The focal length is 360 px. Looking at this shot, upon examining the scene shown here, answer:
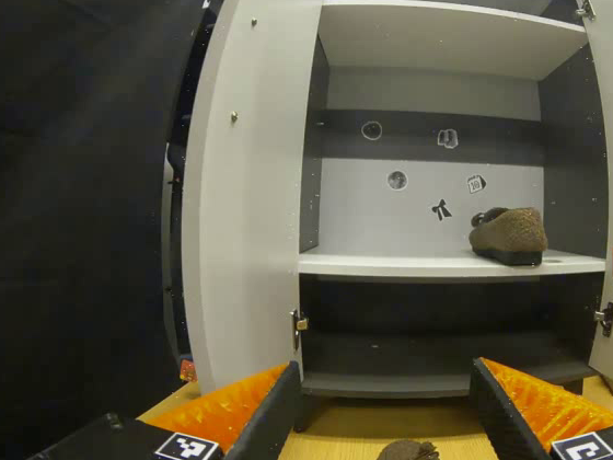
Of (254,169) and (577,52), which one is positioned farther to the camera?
(577,52)

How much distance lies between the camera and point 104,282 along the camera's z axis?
0.818 metres

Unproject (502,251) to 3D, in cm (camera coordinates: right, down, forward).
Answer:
(24.7, 3.4, 39.3)

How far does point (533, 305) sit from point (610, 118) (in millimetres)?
451

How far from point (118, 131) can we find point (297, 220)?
69.4 cm

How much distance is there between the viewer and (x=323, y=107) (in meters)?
0.690

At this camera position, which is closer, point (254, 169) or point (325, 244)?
point (254, 169)

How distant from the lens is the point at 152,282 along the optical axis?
0.992m

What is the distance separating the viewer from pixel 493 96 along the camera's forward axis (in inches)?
25.04

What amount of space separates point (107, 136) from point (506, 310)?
1.057m

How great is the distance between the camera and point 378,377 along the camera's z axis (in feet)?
1.474

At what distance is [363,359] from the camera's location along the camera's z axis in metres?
0.510

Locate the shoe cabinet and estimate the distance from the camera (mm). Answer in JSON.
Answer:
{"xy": [446, 263], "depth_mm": 428}

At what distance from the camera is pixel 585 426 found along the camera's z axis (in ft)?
0.213

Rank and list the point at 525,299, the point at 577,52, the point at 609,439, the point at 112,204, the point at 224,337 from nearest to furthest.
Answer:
the point at 609,439, the point at 224,337, the point at 577,52, the point at 525,299, the point at 112,204

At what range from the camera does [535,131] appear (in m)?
0.619

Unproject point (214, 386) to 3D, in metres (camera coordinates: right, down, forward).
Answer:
(-0.068, 0.117, 0.209)

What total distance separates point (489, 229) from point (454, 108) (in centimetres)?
38.0
